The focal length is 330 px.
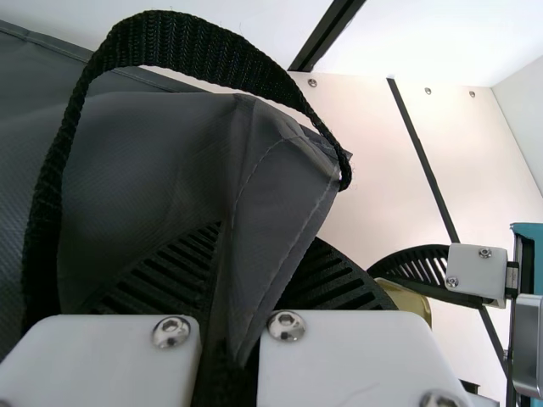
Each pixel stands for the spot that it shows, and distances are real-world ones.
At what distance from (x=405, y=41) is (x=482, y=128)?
0.931 feet

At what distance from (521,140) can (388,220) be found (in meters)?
0.444

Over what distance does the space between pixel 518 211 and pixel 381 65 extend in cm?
36.8

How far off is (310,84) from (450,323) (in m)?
0.369

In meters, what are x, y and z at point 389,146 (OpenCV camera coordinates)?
(0.173, -0.077, 0.486)

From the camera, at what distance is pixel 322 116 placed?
44.5cm

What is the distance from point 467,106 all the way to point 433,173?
0.212m

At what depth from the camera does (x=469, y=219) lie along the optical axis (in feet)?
1.693

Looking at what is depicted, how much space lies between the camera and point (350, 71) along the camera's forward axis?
494 millimetres

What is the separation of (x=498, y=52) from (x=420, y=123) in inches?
7.70

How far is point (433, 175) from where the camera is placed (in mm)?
511

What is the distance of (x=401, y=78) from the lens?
0.553 meters

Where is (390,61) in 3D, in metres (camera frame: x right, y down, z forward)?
(0.180, -0.207, 0.498)

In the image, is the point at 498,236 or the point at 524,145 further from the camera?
the point at 524,145

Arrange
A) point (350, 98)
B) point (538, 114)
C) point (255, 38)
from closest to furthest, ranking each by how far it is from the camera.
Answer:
point (255, 38)
point (350, 98)
point (538, 114)

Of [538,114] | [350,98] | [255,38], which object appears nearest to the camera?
[255,38]

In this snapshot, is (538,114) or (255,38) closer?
(255,38)

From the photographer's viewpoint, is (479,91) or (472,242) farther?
(479,91)

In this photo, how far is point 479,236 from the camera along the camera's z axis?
514mm

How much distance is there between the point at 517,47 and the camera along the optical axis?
564mm

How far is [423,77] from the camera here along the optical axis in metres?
0.572

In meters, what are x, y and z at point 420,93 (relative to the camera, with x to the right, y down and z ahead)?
(0.257, -0.181, 0.568)

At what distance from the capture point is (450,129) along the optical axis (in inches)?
22.61
